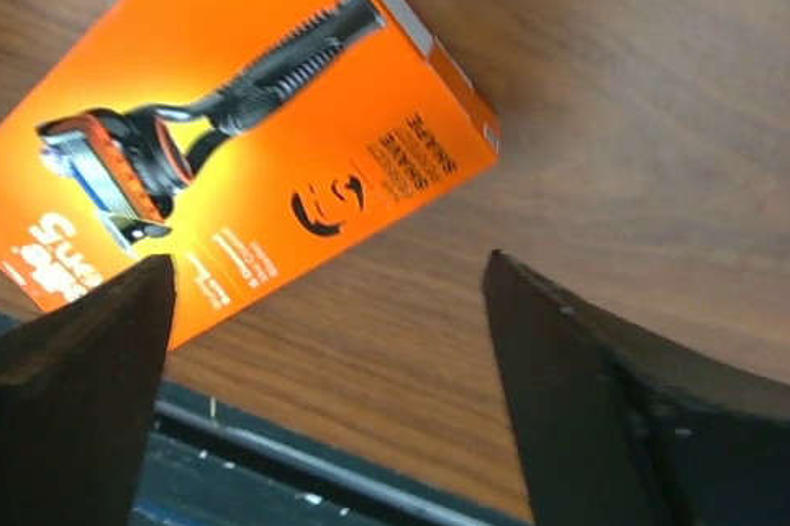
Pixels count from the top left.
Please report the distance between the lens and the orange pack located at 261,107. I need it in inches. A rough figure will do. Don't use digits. seven inches
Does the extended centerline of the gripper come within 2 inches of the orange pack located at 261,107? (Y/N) Y
